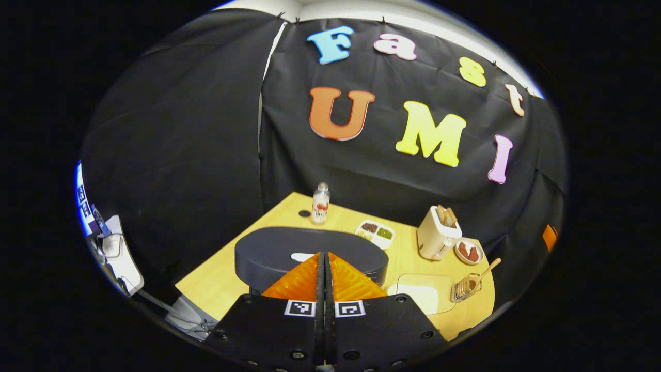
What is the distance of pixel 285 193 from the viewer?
942 mm

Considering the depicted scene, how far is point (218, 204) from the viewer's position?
2.348ft

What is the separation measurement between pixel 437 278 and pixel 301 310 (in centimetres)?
52.1

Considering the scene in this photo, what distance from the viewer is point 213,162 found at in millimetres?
626

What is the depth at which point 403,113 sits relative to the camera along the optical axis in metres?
0.618

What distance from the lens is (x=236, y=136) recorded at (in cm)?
67.1

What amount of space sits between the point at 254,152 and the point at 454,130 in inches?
40.03

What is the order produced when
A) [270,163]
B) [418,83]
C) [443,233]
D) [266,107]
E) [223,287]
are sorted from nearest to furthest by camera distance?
[223,287] < [443,233] < [418,83] < [266,107] < [270,163]

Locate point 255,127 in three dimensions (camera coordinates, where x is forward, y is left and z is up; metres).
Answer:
(0.731, 0.383, 0.354)

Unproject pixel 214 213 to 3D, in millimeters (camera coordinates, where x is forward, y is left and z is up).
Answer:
(709, 617, -155)

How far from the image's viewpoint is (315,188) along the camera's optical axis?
2.816ft

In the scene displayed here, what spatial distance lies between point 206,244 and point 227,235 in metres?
0.160

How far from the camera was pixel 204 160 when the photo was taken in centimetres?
58.2

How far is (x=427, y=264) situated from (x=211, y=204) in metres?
1.019

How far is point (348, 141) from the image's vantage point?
2.404 ft

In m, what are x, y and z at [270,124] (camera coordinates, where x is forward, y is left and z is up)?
(0.790, 0.320, 0.388)

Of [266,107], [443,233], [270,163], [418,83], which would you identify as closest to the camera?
[443,233]

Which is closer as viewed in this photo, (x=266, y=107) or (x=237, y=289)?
(x=237, y=289)

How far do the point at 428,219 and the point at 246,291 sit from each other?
0.680m

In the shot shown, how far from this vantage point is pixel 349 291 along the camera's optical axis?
81 mm

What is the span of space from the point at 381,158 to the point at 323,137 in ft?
0.981

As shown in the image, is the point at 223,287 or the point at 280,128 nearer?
the point at 223,287

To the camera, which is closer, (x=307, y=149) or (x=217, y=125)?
(x=217, y=125)
